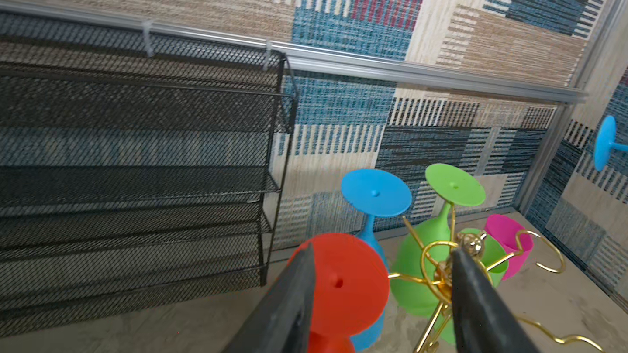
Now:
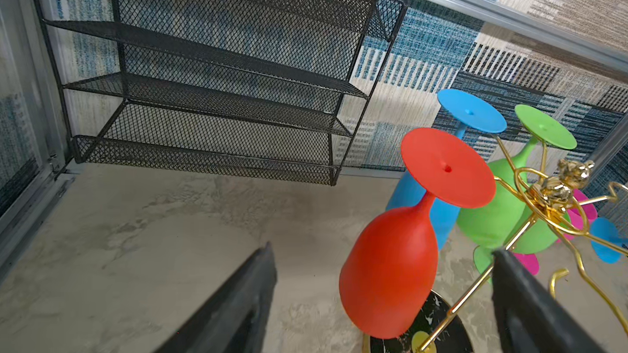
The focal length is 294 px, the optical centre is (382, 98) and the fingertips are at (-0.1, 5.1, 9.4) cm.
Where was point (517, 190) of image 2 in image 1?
[422, 277]
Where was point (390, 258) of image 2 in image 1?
out of view
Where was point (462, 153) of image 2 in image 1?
[356, 257]
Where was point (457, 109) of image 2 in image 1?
[361, 194]
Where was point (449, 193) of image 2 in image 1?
[337, 319]
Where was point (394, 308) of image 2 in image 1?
out of view
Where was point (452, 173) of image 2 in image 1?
[343, 289]
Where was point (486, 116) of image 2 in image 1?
[391, 194]
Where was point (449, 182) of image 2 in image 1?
[339, 301]
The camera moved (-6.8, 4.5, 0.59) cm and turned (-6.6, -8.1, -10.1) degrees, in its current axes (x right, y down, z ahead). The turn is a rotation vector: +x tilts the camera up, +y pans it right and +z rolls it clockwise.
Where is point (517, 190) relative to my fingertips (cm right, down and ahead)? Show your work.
In image 1: (422, 277)
Lens distortion: small
Corrected for the turn = (422, 277) rotated by (6.6, 8.1, 10.1) degrees = (433, 244)
Parallax in x = 433 - 517 = -84 px
Pixels from centre = 433 - 382 = 51 px
Depth = (focal length * move right - pixels from centre * move ahead) / parallax = (294 * (-6.8) - 51 * 0.59) / (-84) = (-1999.2 - 30.09) / (-84) = -2029.29 / (-84) = 24.2 cm
Right of the camera ~ 11.1 cm
Down from the camera ~ 7.2 cm
From the fingertips = (right, down, depth) - fingertips = (11.1, 7.2, 24.2) - (-0.1, 5.1, 9.4) = (11.2, 2.1, 14.8) cm
Would the fingertips close on that exact spot? no
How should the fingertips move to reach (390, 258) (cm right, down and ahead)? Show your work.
In image 1: out of view, so can't triangulate
Estimated depth ~ 24.0 cm
Right of the camera ~ 0.6 cm
Down from the camera ~ 12.3 cm
From the fingertips = (right, down, depth) - fingertips = (0.6, 12.3, 24.0) - (-0.1, 5.1, 9.4) = (0.7, 7.2, 14.6) cm
Would the fingertips close on that exact spot? no
